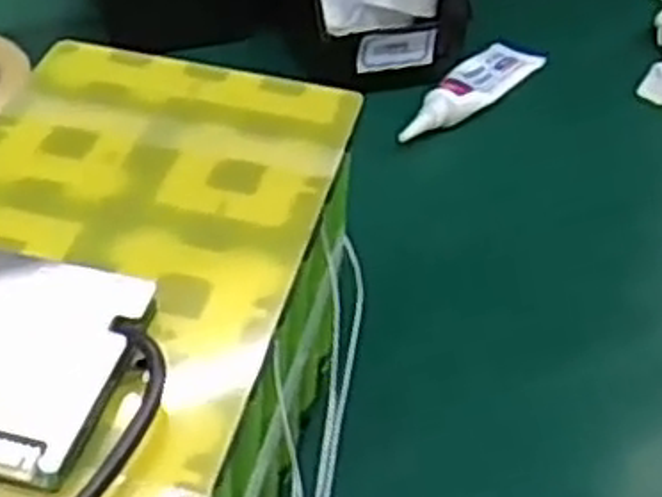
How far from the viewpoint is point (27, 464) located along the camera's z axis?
297 mm

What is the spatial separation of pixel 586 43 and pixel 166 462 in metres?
0.514

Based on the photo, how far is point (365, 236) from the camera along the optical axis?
22.48 inches

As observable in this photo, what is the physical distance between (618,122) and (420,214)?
0.162 meters

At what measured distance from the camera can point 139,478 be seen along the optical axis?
1.017ft

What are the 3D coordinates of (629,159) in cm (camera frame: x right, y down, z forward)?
(17.5, -5.3, 66.0)

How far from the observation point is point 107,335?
0.332m

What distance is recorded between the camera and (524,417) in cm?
50.1

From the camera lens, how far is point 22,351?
32.7 cm

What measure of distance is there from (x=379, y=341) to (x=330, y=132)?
0.422 feet

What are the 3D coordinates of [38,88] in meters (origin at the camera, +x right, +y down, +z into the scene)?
(-0.122, -0.067, 0.451)

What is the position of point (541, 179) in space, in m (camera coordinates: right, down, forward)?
(0.121, -0.040, 0.641)

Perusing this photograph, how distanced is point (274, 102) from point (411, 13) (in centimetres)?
28.0

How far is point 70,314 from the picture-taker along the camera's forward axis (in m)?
0.339

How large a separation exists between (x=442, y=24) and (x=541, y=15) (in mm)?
88

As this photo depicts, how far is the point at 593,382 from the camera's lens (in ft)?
1.733

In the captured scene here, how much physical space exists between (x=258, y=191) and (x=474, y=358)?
0.550ft

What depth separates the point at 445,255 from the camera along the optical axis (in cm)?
58.0
